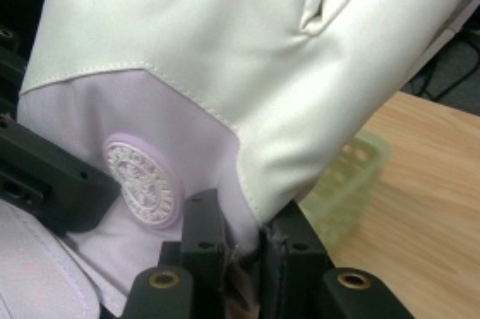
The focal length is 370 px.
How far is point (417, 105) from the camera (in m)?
0.413
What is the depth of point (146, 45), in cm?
8.6
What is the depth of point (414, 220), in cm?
31.6
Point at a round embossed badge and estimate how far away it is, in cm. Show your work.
Position in the image: (151, 194)
Edges: (114, 135), (171, 224)
Span in the image = sqrt((171 - 114)**2 + (224 - 135)**2) = 106 px
Actual span ~ 2.8 cm
Distance = focal length * actual span / span in the image = 370 * 2.8 / 106 = 9.8 cm
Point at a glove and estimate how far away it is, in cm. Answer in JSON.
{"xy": [204, 95], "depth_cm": 8.8}
